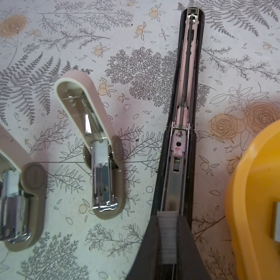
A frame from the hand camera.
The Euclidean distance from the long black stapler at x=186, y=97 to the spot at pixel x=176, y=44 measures 3.7 inches.
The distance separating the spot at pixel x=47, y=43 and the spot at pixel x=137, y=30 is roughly 5.0 inches.
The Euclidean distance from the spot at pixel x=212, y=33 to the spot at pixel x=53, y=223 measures 10.3 inches.
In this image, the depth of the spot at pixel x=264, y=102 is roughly 5.6 inches.
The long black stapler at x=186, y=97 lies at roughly 5.4 inches from the camera.
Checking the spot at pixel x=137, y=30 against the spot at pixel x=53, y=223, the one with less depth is the spot at pixel x=53, y=223.
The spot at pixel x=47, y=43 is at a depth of 9.5 inches.
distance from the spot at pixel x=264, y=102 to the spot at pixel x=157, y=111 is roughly 4.5 inches
